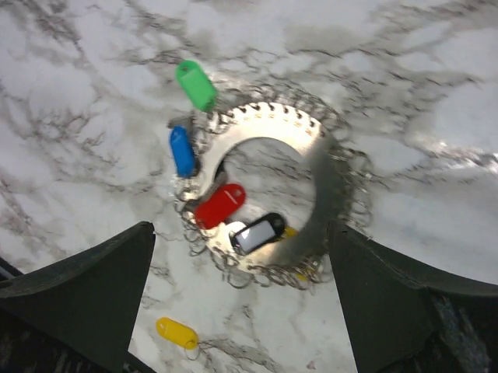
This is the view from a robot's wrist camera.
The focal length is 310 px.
Q1. With the gripper fingers opening to 10 millimeters, is the green key @ column 192, row 79 narrow enough to fit between them? Return a boolean.
A1. False

Q2. To get the green key @ column 192, row 79 to the blue key @ column 182, row 151, which way does it have to go in the frame: down or up?
A2. Down.

Q3. Down or up in the picture: which way must the yellow key @ column 175, row 332 go to end up at the red key @ column 226, row 201?
A3. Up.

Q4. If the fingers spread to 10 millimeters, is the red key @ column 226, row 201 narrow enough for them? Return a boolean.
A4. False

